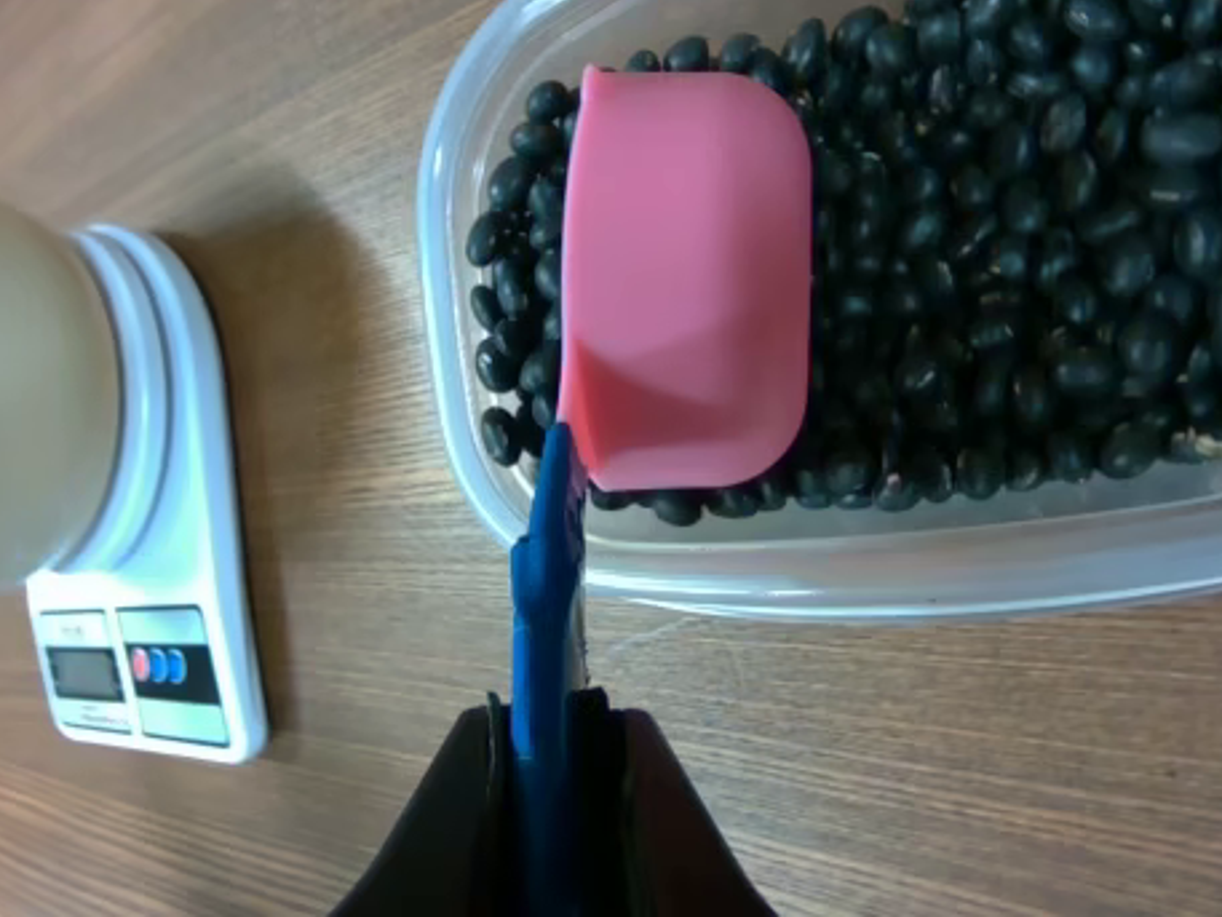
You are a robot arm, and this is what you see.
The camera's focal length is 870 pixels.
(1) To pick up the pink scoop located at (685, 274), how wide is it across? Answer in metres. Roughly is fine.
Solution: about 0.04m
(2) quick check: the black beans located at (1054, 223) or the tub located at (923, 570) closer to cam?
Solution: the tub
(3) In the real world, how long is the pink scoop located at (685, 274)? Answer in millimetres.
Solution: about 66mm
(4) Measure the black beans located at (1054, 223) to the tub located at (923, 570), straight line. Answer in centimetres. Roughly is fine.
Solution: about 7cm
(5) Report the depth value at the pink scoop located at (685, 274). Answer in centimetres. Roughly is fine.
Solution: about 13cm
